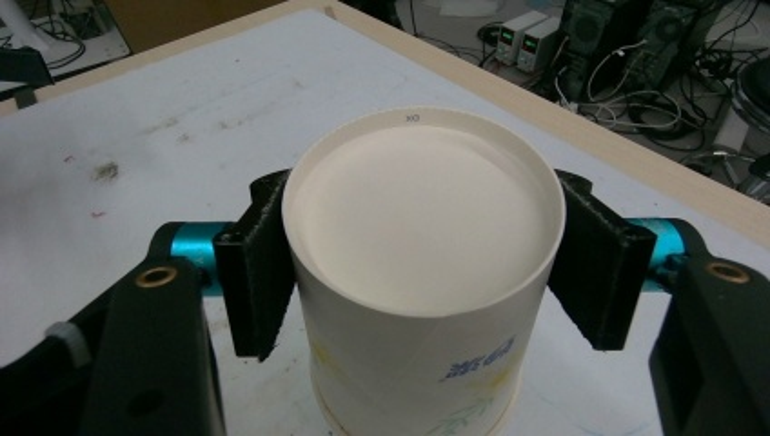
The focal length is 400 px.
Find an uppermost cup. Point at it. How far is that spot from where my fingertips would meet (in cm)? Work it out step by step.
Where the fingertips would meet: pixel (415, 240), depth ≈ 11.2 cm
Uppermost cup: pixel (422, 246), depth ≈ 8.3 cm
Forward = object depth − fingertip depth = 8.3 − 11.2 = -2.9 cm
Right of the fingertips ≈ -0.1 cm
Down from the fingertips ≈ -0.1 cm
Straight-line distance = √(forward² + right² + down²) = √((-2.9)² + (-0.1)² + (-0.1)²) = 2.9 cm
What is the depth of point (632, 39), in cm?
139.7
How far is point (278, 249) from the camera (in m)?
0.087
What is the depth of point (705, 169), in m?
1.154
